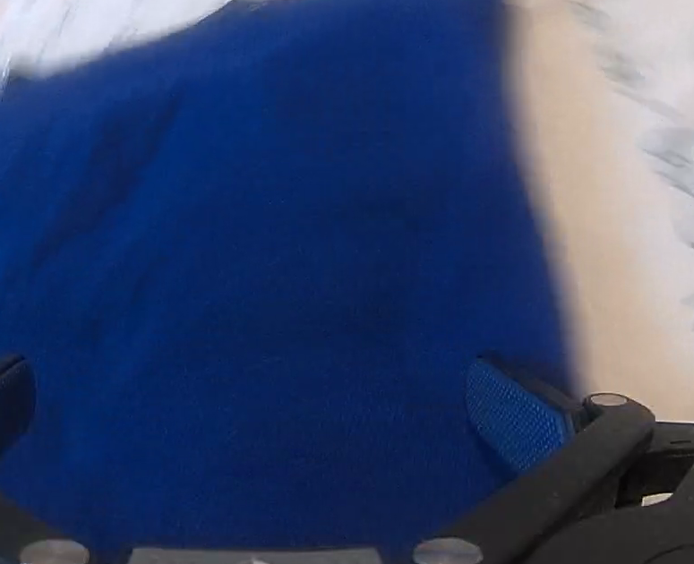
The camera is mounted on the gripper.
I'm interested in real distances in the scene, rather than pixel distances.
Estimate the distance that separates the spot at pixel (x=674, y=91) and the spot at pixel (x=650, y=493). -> 17.7 cm
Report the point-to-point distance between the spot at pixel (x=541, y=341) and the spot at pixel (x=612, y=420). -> 8.9 cm
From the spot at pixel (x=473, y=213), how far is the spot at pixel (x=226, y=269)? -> 8.4 cm
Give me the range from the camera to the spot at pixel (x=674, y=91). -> 21.7 cm
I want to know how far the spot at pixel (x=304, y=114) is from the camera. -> 25.9 cm
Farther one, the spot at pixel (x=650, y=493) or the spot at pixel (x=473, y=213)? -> The spot at pixel (x=473, y=213)
